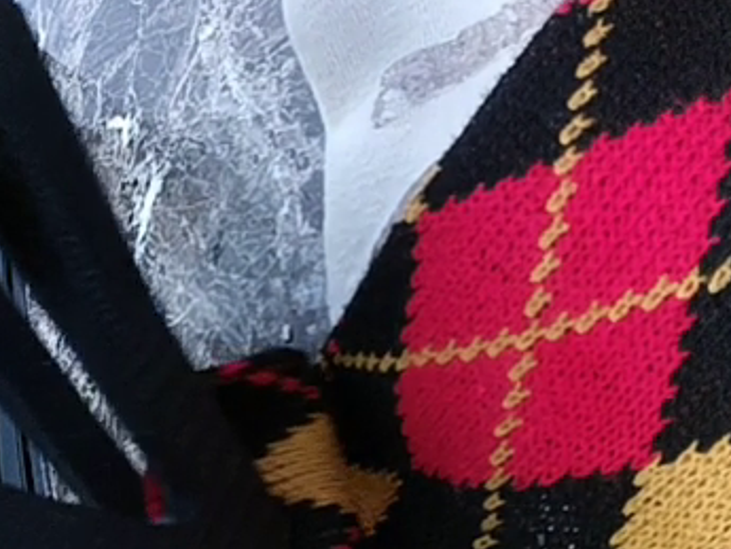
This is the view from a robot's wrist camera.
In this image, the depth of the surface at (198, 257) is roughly 6.4 in.
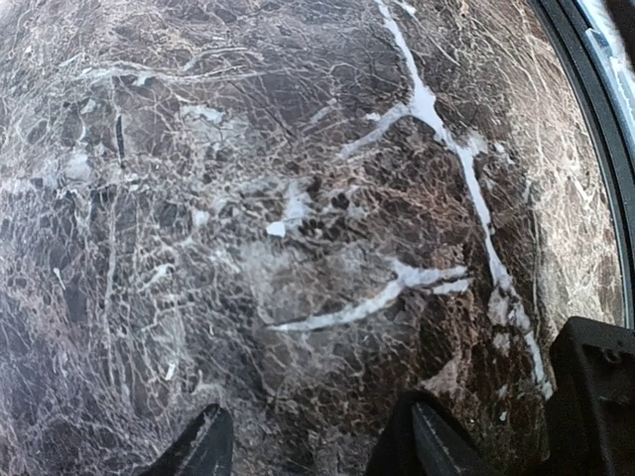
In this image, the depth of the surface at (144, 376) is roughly 3.7 in.
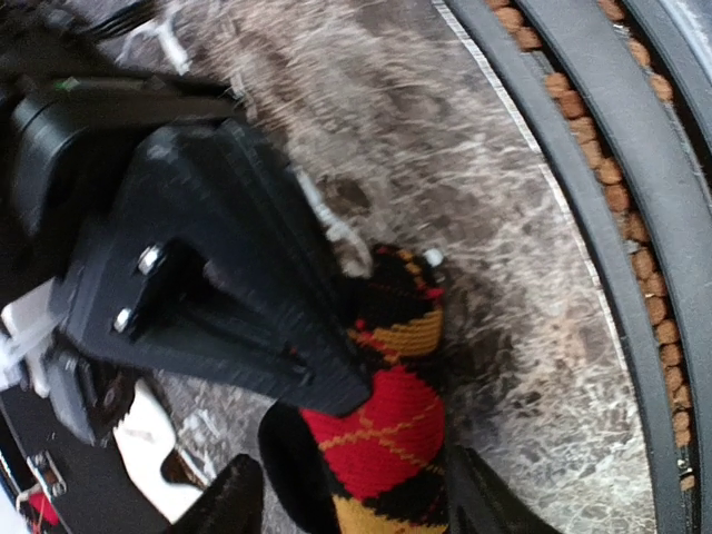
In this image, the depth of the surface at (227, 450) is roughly 6.8 in.
